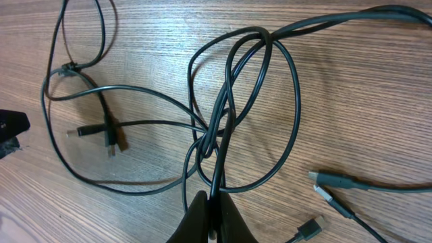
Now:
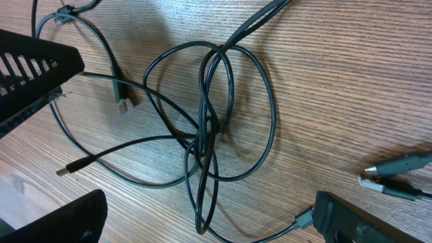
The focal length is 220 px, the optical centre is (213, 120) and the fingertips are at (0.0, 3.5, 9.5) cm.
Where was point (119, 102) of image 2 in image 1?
[108, 146]
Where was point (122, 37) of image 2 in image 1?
[116, 92]
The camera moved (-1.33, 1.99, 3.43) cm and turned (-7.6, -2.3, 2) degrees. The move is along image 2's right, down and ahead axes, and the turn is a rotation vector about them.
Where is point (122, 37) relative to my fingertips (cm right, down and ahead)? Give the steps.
Match in image 1: (116, 92)
Lens distortion: small
Without the rotation = (116, 92) rotated by (7.6, 2.3, -2) degrees = (123, 66)
Disparity in y = 66 - 37 = 29 px
Pixels from centre = 66 - 120 = -54 px
Depth = (focal length * move down - pixels from centre * move ahead) / disparity = (220 * 1.99 - (-54) * 3.43) / 29 = (437.8 - (-185.22)) / 29 = 623.02 / 29 = 21.5 cm
Right of the camera: about -9.0 cm
Down from the camera: about -8.3 cm
Offset = (right, down, depth) - fingertips = (-9.0, -8.3, 21.5) - (0.0, 3.5, 9.5) = (-9.0, -11.8, 12.0) cm
Would closing now pinch that exact spot? no
